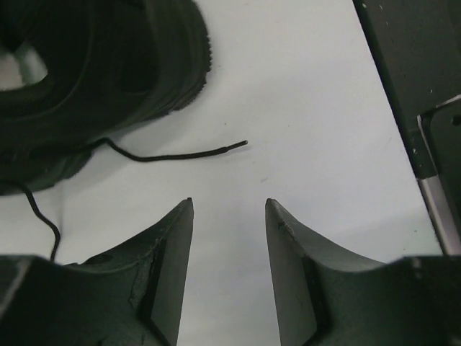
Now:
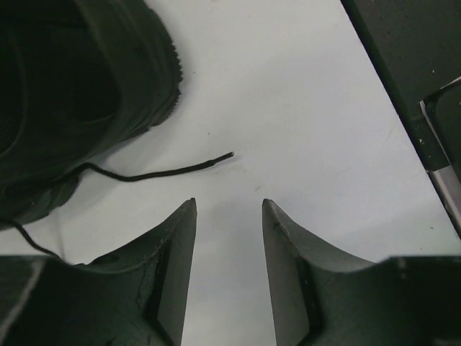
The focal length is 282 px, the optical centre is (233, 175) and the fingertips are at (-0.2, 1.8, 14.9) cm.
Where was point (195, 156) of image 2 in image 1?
[209, 143]
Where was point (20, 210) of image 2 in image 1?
[31, 175]
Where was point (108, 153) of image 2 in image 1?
[125, 132]
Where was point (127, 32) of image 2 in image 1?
[175, 18]
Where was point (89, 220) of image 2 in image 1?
[94, 196]
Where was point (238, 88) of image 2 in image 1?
[258, 85]
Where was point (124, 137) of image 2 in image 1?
[150, 115]
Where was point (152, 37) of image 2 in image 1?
[193, 27]
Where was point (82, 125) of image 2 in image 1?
[121, 95]
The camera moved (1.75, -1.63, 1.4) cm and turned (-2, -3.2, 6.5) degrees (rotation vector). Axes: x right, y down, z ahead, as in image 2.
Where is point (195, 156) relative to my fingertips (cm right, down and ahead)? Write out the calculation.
Same point in image 1: (209, 143)
Lens distortion: small
Corrected for the turn = (209, 143) rotated by (2, 3.2, -6.5) degrees = (221, 135)
Parallax in x = 221 - 195 = 26 px
Pixels from centre = 221 - 233 = -12 px
Depth = (focal length · move right - pixels from centre · move ahead) / parallax = (282 · 1.75 - (-12) · 1.4) / 26 = (493.5 - (-16.8)) / 26 = 510.3 / 26 = 19.6 cm
Right of the camera = (x - centre x) · depth / focal length = (195 - 233) · 19.6 / 282 = -2.6 cm
Down from the camera = (y - centre y) · depth / focal length = (156 - 175) · 19.6 / 282 = -1.3 cm
Offset = (right, down, depth) - fingertips = (-2.6, -1.3, 19.6) - (-0.2, 1.8, 14.9) = (-2.4, -3.1, 4.7) cm
Is that point where the fingertips would close? no
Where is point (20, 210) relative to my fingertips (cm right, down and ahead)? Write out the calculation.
Same point in image 1: (31, 175)
Lens distortion: small
Corrected for the turn = (31, 175) rotated by (2, 3.2, -6.5) degrees = (55, 186)
Parallax in x = 55 - 20 = 35 px
Pixels from centre = 55 - 233 = -178 px
Depth = (focal length · move right - pixels from centre · move ahead) / parallax = (282 · 1.75 - (-178) · 1.4) / 35 = (493.5 - (-249.2)) / 35 = 742.7 / 35 = 21.2 cm
Right of the camera ≈ -16.2 cm
Down from the camera ≈ 2.7 cm
Offset = (right, down, depth) - fingertips = (-16.2, 2.7, 21.2) - (-0.2, 1.8, 14.9) = (-16.0, 0.9, 6.3) cm
Is that point where the fingertips would close? no
